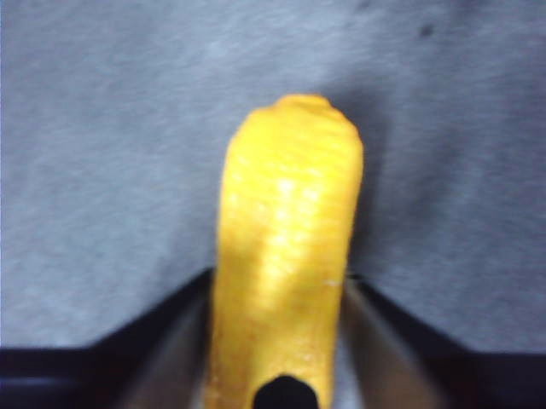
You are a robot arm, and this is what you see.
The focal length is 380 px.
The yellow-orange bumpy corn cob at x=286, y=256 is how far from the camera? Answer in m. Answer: 0.096 meters.
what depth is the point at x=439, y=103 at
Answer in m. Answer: 0.140 meters.
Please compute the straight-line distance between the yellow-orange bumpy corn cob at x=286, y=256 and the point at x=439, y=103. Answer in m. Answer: 0.087 meters.
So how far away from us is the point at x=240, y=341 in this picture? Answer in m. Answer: 0.098 meters.
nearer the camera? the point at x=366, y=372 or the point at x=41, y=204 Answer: The point at x=366, y=372.
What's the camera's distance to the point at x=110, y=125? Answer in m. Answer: 0.143 meters.
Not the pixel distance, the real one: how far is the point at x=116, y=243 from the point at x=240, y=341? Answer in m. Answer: 0.069 meters.
